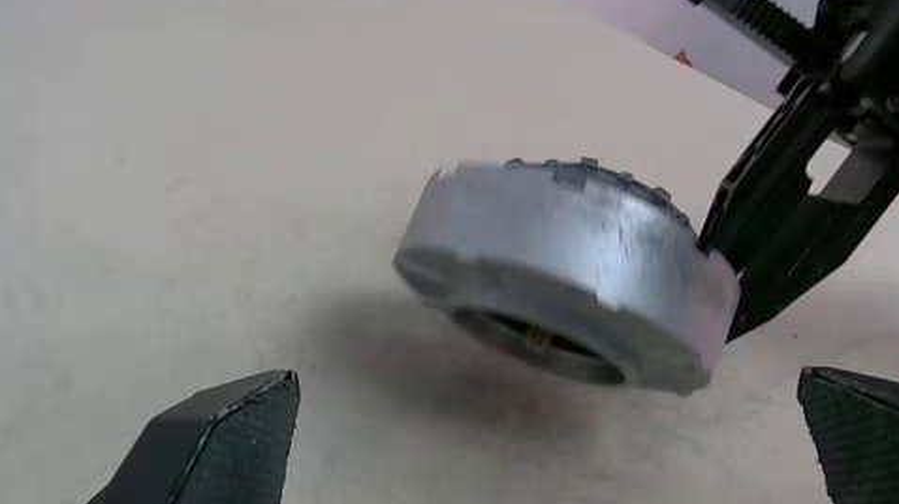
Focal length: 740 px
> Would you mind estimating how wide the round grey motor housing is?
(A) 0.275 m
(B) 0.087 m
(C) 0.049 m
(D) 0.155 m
(B)
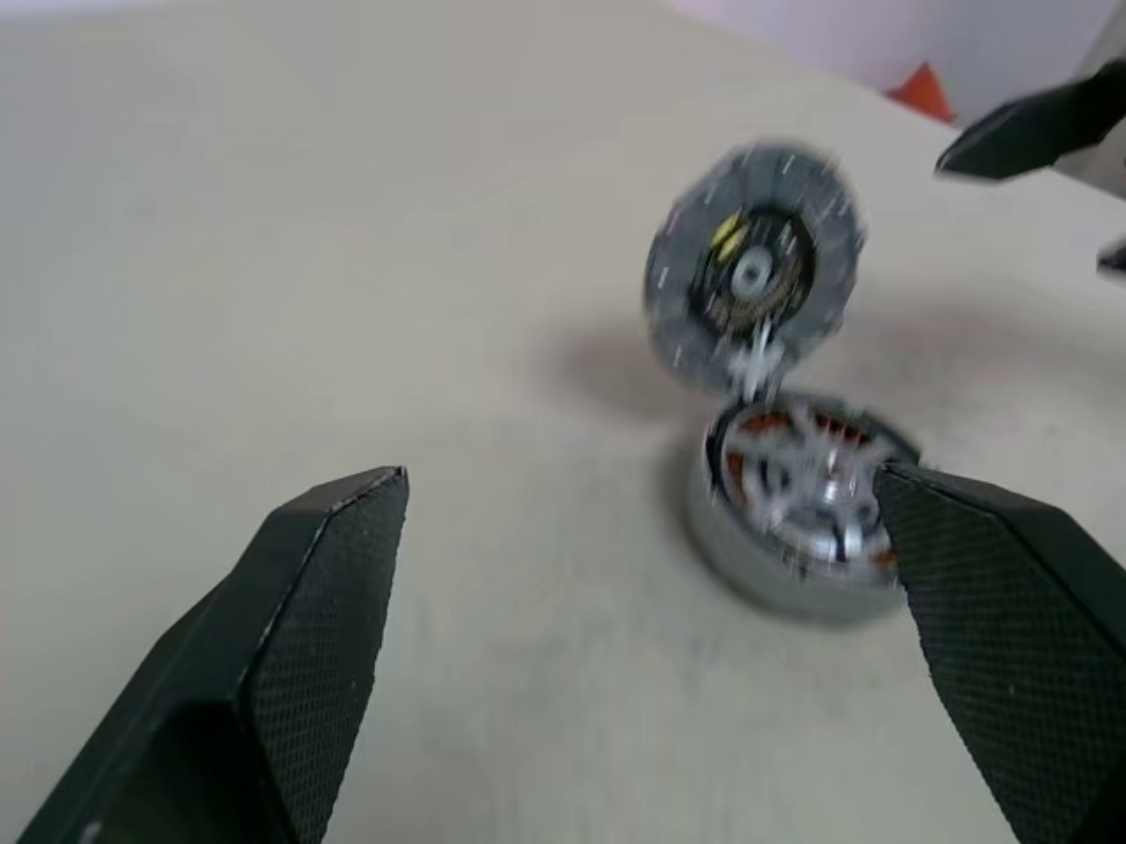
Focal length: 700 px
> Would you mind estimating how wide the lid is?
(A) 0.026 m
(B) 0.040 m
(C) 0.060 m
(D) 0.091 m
(D)
